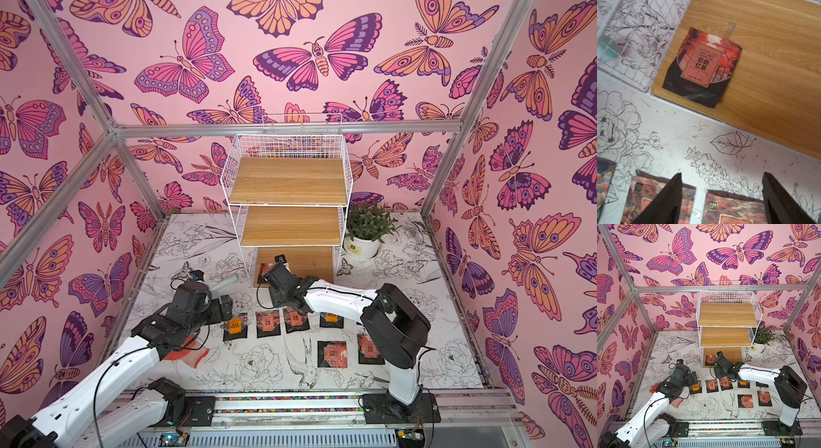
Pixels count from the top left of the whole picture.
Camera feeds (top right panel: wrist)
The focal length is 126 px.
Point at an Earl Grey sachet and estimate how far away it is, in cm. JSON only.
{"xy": [701, 65], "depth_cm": 16.1}
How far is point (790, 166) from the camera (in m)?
0.156
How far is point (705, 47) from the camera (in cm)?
16.7
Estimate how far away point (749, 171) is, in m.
0.156
